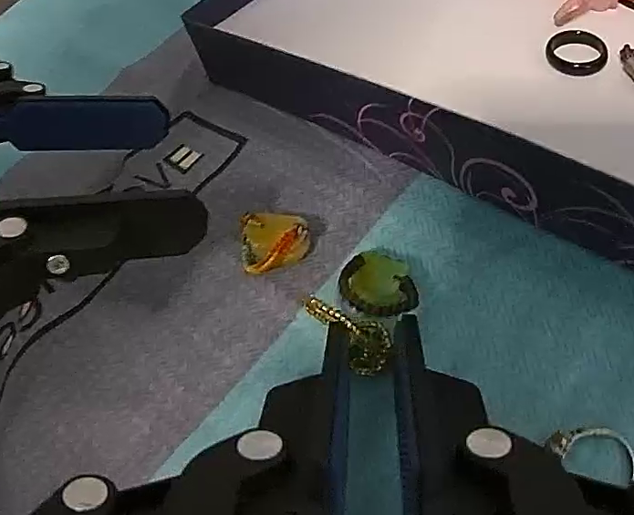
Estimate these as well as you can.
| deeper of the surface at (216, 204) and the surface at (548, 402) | the surface at (216, 204) |
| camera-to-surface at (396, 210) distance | 160 mm |
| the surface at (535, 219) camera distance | 138 mm |
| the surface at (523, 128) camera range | 161 mm |
